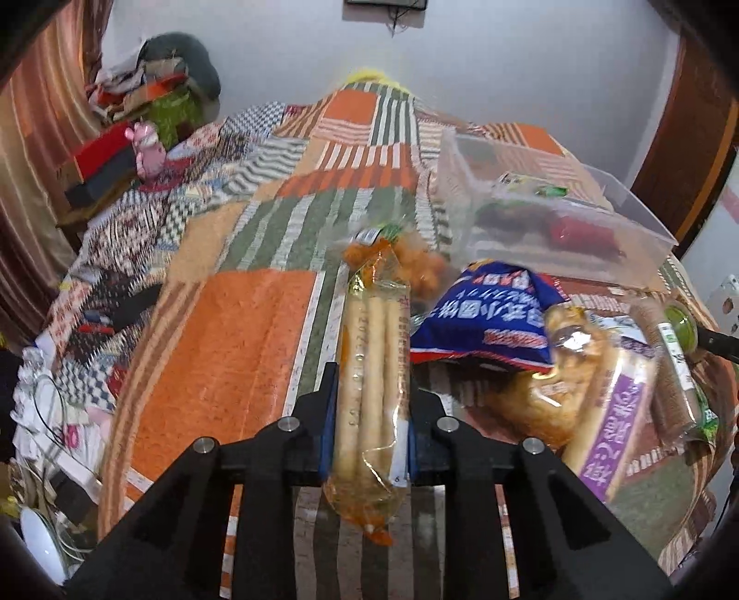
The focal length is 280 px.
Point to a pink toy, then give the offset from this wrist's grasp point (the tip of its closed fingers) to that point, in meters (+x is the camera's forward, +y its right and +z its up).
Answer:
[148, 153], offset (0.454, -0.687, 0.485)

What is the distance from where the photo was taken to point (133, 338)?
288mm

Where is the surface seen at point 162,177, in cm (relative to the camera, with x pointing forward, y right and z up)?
(64.1, -64.2, 37.4)

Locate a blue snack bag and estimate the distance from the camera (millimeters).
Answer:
(489, 323), 132 millimeters

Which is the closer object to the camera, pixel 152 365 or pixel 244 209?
pixel 152 365

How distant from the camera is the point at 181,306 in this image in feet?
0.707

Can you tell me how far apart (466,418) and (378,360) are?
0.086 meters

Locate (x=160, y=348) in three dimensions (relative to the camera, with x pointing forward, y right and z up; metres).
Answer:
(0.184, -0.173, -0.041)

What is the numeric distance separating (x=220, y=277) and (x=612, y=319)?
1.045ft

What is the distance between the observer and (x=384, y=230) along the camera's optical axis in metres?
0.173

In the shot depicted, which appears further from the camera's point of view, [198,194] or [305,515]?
[198,194]

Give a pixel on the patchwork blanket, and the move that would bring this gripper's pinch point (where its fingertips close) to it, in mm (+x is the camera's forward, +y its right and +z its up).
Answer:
(221,351), offset (44, -102, -1)

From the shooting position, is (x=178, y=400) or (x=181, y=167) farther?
(x=181, y=167)

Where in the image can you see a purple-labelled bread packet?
[609, 429]

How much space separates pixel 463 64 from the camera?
1.068 m

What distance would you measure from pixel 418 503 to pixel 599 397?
0.371 ft

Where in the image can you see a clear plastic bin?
[554,217]

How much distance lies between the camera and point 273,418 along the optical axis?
14.5 cm

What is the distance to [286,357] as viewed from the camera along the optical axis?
0.172 meters

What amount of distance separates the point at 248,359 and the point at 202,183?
54.8 centimetres

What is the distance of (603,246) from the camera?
18.3cm

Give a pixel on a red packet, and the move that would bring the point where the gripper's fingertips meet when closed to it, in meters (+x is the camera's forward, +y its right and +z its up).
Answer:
(582, 231), offset (0.046, 0.170, 0.089)

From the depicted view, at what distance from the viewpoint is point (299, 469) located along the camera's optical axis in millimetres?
62
